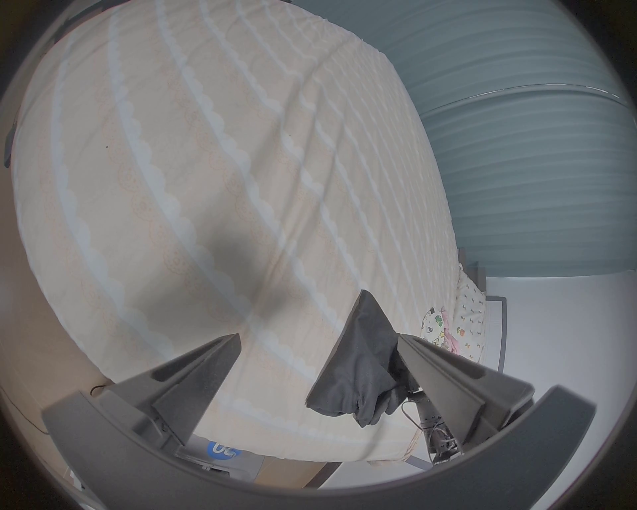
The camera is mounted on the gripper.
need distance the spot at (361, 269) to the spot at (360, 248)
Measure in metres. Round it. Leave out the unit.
0.03
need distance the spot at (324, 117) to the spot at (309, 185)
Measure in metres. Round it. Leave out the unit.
0.13
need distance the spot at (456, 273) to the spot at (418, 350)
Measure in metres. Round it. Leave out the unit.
1.43
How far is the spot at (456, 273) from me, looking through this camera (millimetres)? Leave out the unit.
1084
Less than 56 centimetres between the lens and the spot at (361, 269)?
Yes.
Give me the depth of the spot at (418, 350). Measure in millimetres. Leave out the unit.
69
